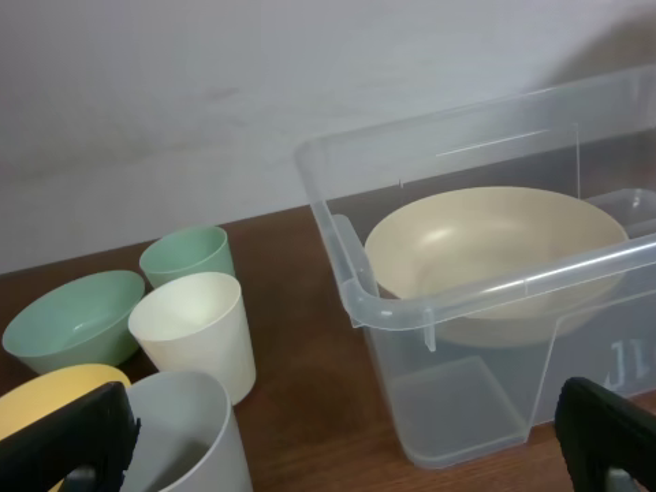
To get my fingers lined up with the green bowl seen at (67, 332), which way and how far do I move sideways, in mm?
Left: 279 mm.
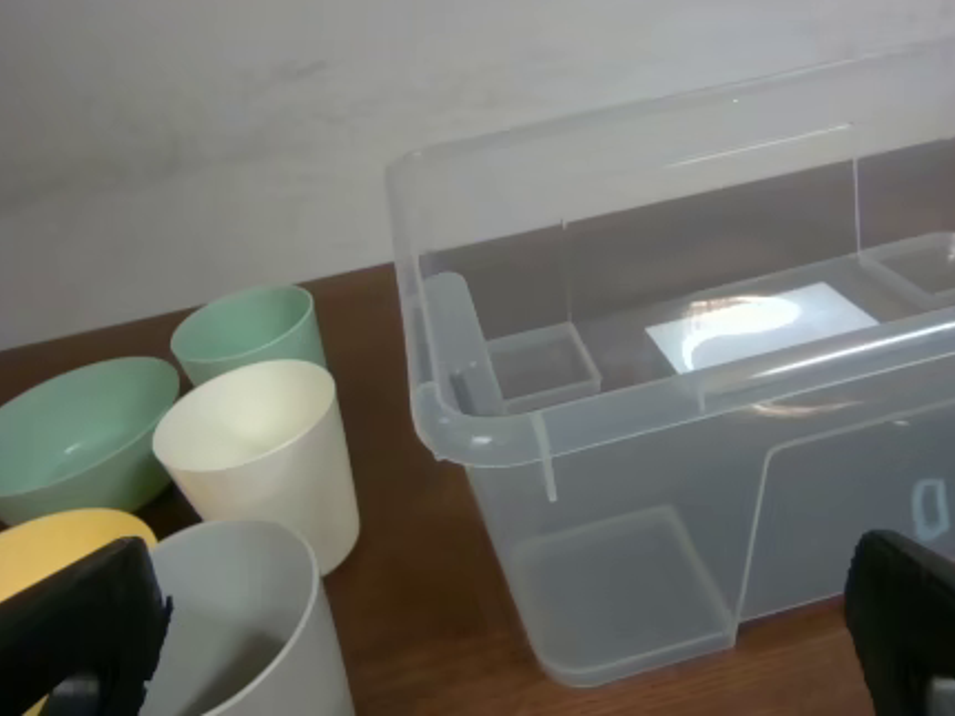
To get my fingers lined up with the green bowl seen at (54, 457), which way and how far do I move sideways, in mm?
Left: 279 mm.
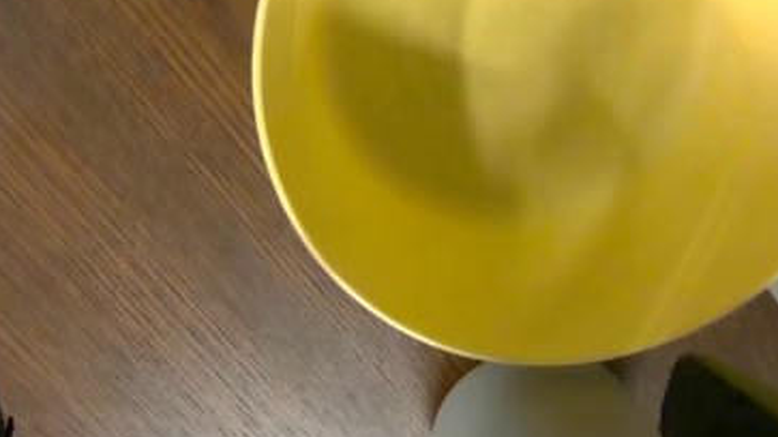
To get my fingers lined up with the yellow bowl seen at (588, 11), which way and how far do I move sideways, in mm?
Right: 60 mm.
